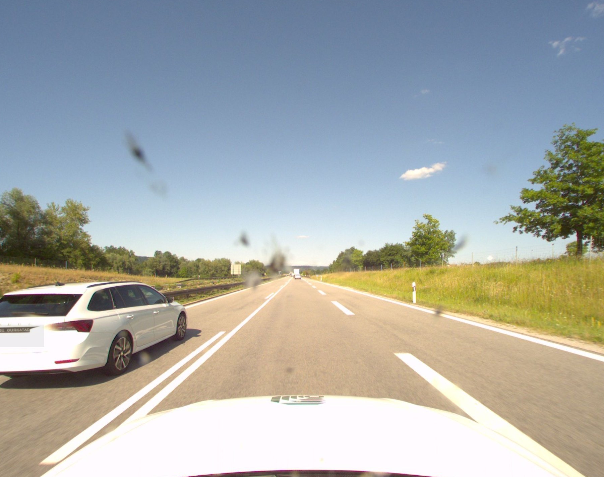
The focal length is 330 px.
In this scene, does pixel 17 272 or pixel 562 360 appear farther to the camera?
pixel 17 272

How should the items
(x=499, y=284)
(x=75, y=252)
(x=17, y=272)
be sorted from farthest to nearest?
(x=75, y=252) → (x=17, y=272) → (x=499, y=284)

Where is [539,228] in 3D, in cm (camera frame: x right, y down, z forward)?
(1553, -55, 2202)

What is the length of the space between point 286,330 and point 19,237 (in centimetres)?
6475

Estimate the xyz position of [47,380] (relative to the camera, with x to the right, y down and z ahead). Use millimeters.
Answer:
(-2815, 1550, 3358)

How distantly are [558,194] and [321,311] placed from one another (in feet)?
54.6

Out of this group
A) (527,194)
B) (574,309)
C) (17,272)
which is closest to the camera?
(574,309)

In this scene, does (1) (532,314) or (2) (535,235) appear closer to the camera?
(1) (532,314)

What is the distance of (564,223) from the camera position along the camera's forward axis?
2052cm

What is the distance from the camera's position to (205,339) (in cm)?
748

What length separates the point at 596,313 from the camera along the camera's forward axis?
10676 millimetres

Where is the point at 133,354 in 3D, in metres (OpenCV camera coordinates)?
(-2.85, 1.95, 5.24)

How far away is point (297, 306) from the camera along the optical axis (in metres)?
15.0

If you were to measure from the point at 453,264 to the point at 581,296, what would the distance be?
16.7 m

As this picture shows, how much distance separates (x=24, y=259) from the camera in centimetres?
4848

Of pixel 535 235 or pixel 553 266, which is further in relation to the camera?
pixel 535 235

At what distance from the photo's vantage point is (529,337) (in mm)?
7656

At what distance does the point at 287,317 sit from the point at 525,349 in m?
7.05

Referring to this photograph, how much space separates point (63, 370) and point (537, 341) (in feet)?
29.0

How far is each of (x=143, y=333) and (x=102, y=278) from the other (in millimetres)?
44739

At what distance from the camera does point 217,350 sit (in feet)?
21.0

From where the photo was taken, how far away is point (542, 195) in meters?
19.1

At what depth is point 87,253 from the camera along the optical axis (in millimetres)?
64686
